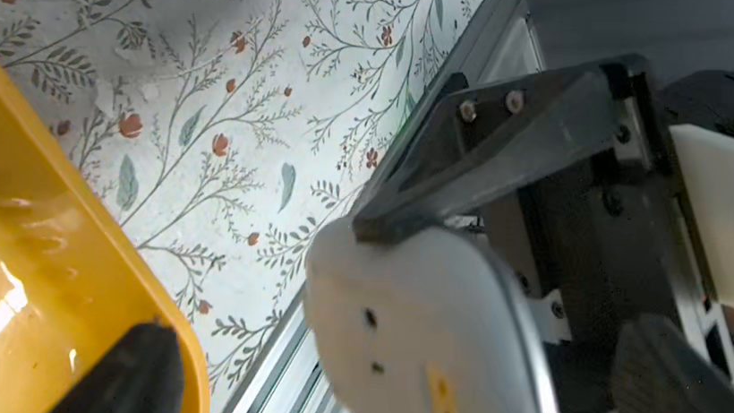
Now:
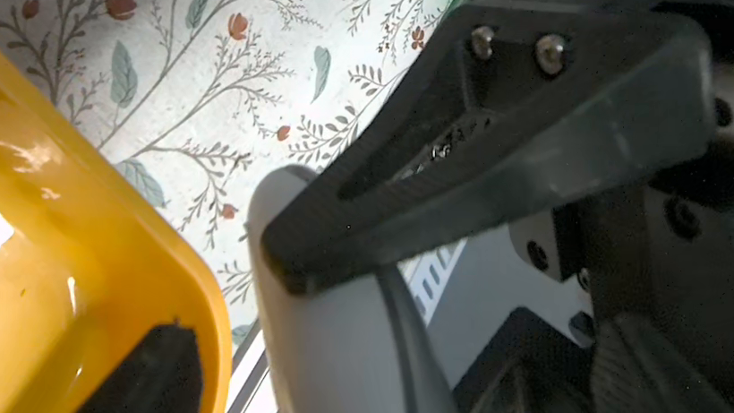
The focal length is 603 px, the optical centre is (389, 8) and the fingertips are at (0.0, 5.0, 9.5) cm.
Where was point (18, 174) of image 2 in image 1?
[48, 257]
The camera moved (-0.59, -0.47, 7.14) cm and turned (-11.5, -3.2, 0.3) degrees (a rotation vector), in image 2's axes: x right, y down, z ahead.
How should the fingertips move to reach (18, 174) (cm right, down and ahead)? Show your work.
Same point in image 1: (48, 257)
Lens distortion: small
With the camera's turn undone = (48, 257) rotated by (11.5, 3.2, -0.3) degrees = (110, 121)
Shift in x = 110 − 18 = 92 px
Pixels from centre = 110 − 389 = -279 px
Depth = (focal length × move right − pixels from centre × move ahead) / shift = (603 × (-0.59) − (-279) × 7.14) / 92 = (-355.77 − (-1992.06)) / 92 = 1636.29 / 92 = 17.8 cm
Right of the camera ≈ -11.0 cm
Down from the camera ≈ 4.6 cm
Offset = (right, down, depth) − fingertips = (-11.0, 4.6, 17.8) − (0.0, 5.0, 9.5) = (-11.0, -0.4, 8.3) cm
Would the fingertips close on that exact spot? no
